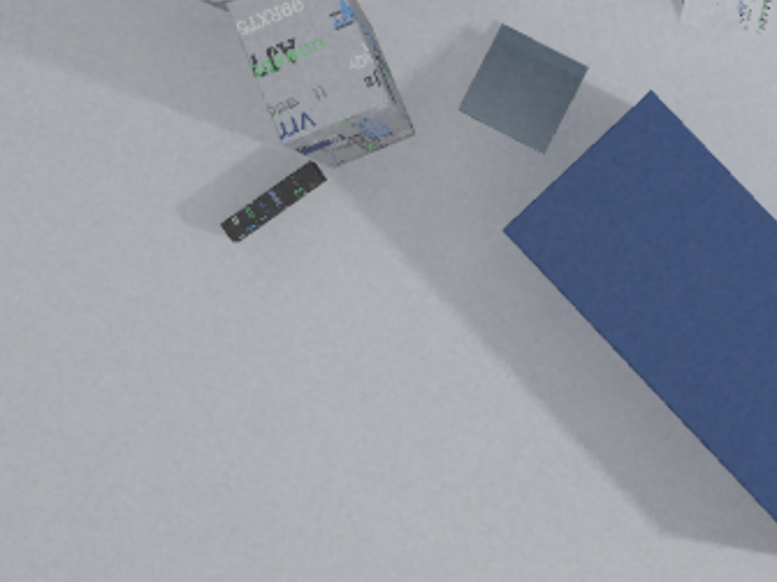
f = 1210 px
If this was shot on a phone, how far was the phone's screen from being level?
6°
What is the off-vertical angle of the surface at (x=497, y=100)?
90°
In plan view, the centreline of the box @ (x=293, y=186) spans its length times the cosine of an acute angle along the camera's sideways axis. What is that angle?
35°
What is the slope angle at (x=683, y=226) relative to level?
0°
